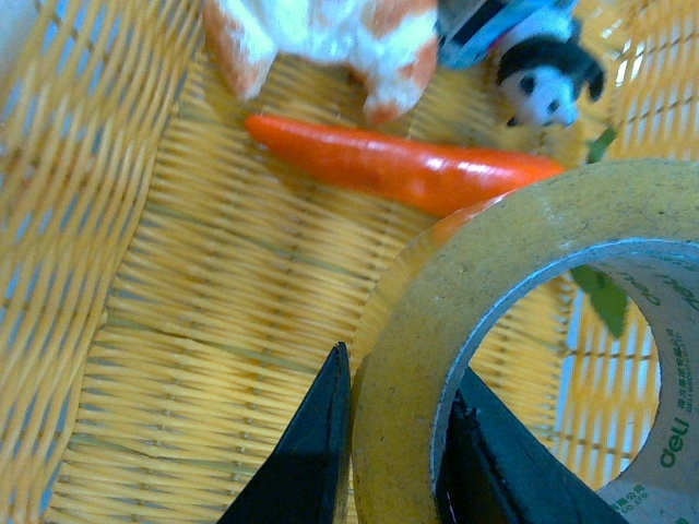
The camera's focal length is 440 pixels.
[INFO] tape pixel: (x=437, y=317)
